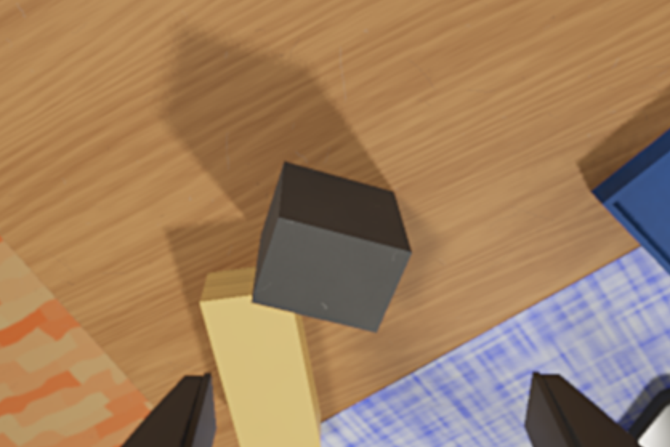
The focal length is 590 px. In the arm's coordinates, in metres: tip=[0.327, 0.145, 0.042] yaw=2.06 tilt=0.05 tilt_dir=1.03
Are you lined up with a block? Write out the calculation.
Block: at (330, 249)
Spot straight below the gripper: (354, 269)
Offset right in the image ~ -0.008 m
Offset up in the image ~ 0.008 m
Image right, in the arm's axes = (cos(yaw), sin(yaw)) = (cos(2.06), sin(2.06)) = (-0.470, 0.883)
Image up, in the arm's axes = (-sin(yaw), cos(yaw)) = (-0.883, -0.470)
Move = offset right * image right + offset up * image up = -0.008 * (-0.470, 0.883) + 0.008 * (-0.883, -0.470) = (-0.003, -0.011) m
Goal = tip + move = (0.327, 0.145) + (-0.003, -0.011) = (0.324, 0.134) m
Distance to move = sqrt((-0.003)**2 + (-0.011)**2) = 0.011 m
Lined up (within 0.02 m)? 0.011 < 0.02, so yes
